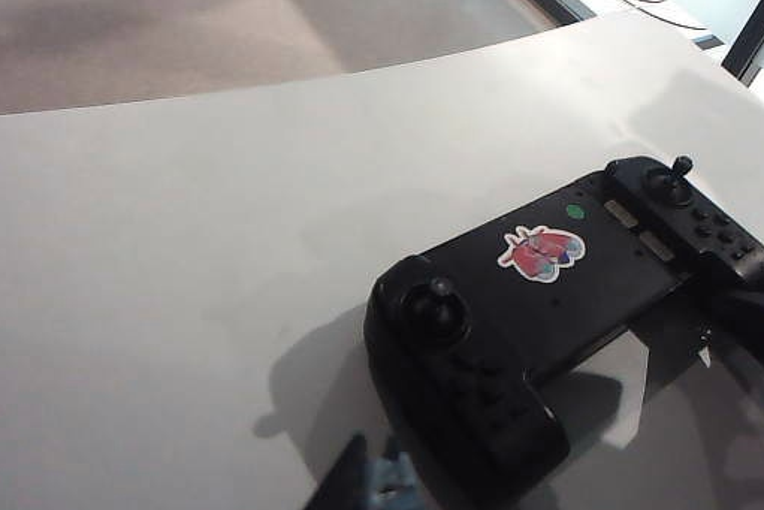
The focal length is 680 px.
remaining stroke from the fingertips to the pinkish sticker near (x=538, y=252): 0.22 m.
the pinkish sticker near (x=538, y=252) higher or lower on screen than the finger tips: Higher.
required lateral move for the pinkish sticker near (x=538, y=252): Right.
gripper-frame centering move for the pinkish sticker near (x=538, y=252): Right by 0.06 m and down by 0.11 m.
